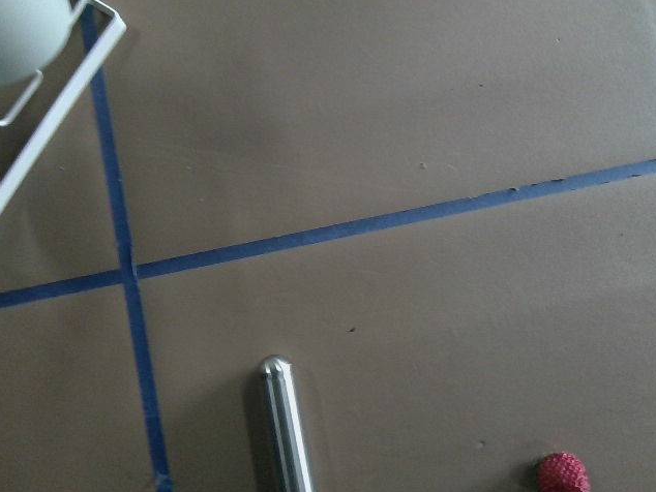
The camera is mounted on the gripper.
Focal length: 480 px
Query: How much distance separates the camera from the spot at pixel x=39, y=102? Answer in mm.
Result: 320
Query: From the camera, how far is the spot at pixel x=550, y=388? Answer in mm.
Result: 325
Query: Find the depth of the spot at pixel x=407, y=165. Answer in mm.
Result: 333
Query: So how far away from us is the spot at pixel x=130, y=137 in this picture? Answer in mm.
Result: 323
Query: Camera-to-spot at pixel x=382, y=147 range? Answer in mm.
Result: 333
Query: camera to the spot at pixel x=369, y=109 distance pls
Answer in mm.
Result: 334
Query: How far away does the spot at pixel x=323, y=389 sit from the point where this was shot? Answer in mm.
Result: 316
